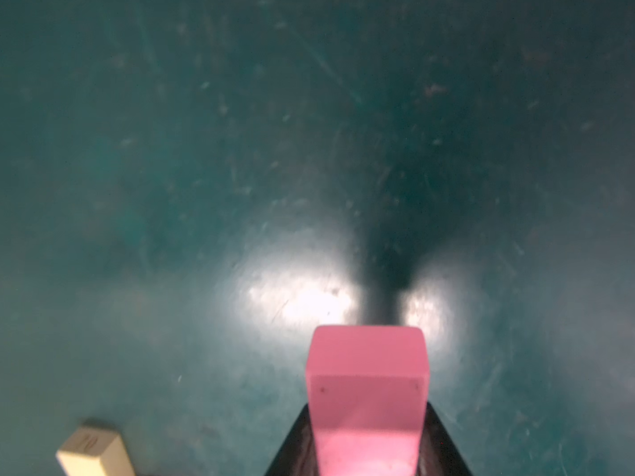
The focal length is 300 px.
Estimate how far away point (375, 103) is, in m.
0.095
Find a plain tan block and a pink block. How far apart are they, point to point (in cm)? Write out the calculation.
Plain tan block: at (92, 459), depth: about 16.7 cm
Pink block: at (366, 366), depth: about 7.3 cm
Offset across the image: about 17.1 cm
Depth offset = 16.7 - 7.3 = 9.4 cm
Distance = sqrt(offset across the image^2 + depth offset^2) = sqrt(17.1^2 + 9.4^2) = 19.5 cm
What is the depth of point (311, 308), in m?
0.127
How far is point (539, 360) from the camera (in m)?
0.126
